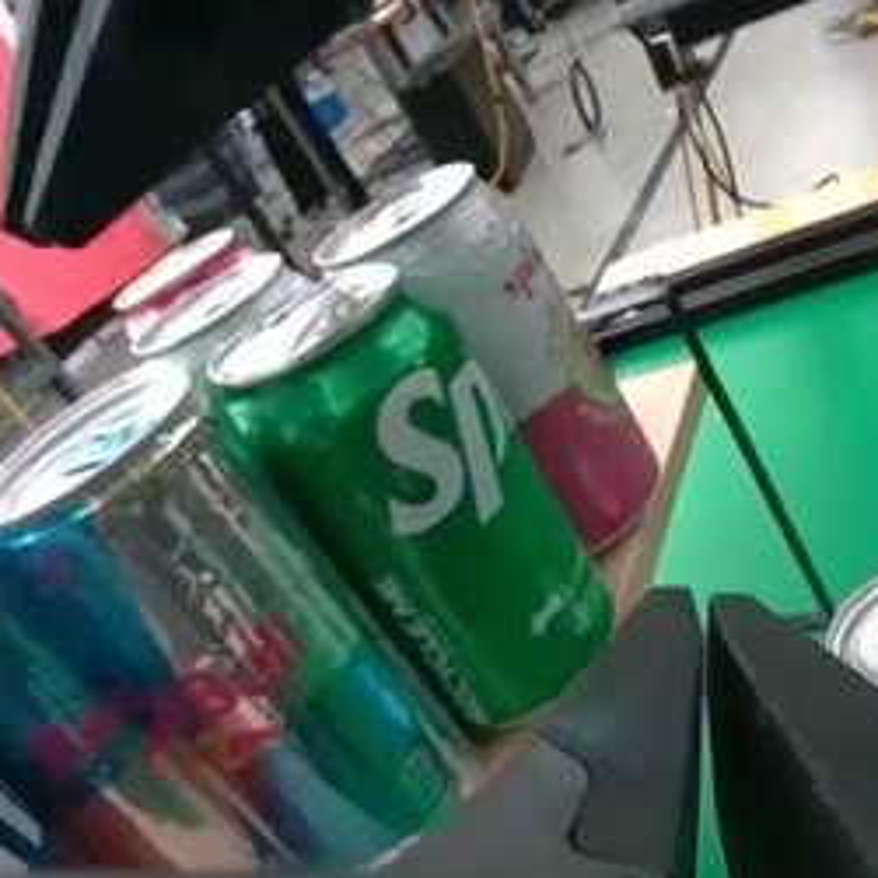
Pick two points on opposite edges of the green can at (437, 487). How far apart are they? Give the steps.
Physical size ≈ 5.5 cm
Edges: (340, 564), (513, 427)
Apparent size = √((513 - 340)² + (564 - 427)²) = 221 px
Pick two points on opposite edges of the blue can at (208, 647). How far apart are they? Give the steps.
Physical size ≈ 5.3 cm
Edges: (127, 709), (323, 562)
Apparent size = √((323 - 127)² + (709 - 562)²) = 245 px
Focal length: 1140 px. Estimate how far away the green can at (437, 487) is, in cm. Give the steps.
Depth = focal length · physical size / apparent size = 1140 · 5.5 / 221 = 28.4 cm
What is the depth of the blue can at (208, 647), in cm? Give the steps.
Depth = focal length · physical size / apparent size = 1140 · 5.3 / 245 = 24.7 cm
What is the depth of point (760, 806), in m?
0.083
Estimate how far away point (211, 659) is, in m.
0.240
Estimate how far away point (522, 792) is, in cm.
6.6
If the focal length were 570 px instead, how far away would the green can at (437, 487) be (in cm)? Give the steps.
Depth = focal length · physical size / apparent size = 570 · 5.5 / 221 = 14.2 cm
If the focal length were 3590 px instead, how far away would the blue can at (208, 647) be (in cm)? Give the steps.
Depth = focal length · physical size / apparent size = 3590 · 5.3 / 245 = 77.7 cm
